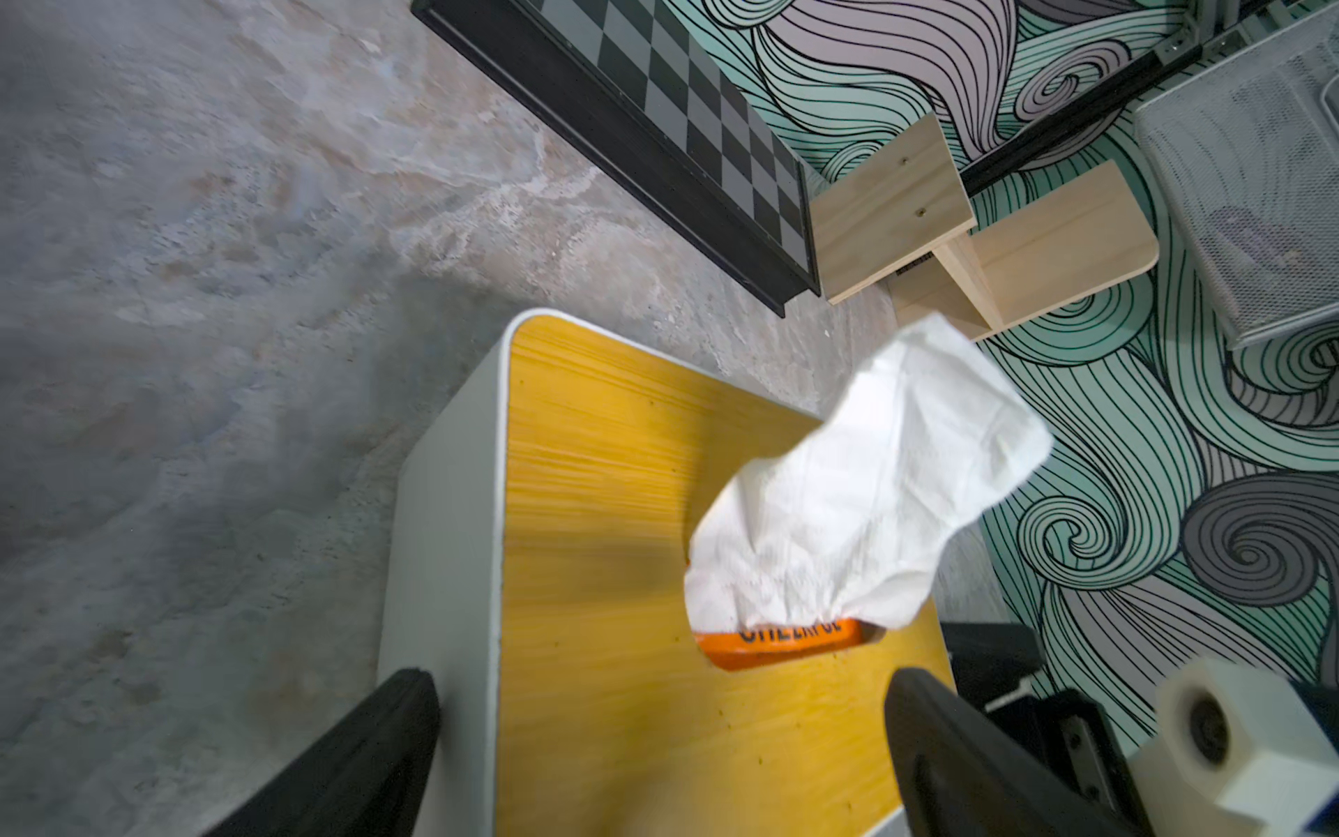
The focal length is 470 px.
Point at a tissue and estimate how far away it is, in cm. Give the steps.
Position in the image: (820, 538)
Edges: (727, 632), (1010, 383)
Apparent size = sqrt((1010 - 727)^2 + (632 - 383)^2) = 377 px
Physical size ≈ 8.9 cm
Depth = focal length * physical size / apparent size = 470 * 8.9 / 377 = 11.1 cm
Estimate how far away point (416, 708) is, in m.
0.09
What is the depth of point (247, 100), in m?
0.17
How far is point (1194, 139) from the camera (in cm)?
50.2
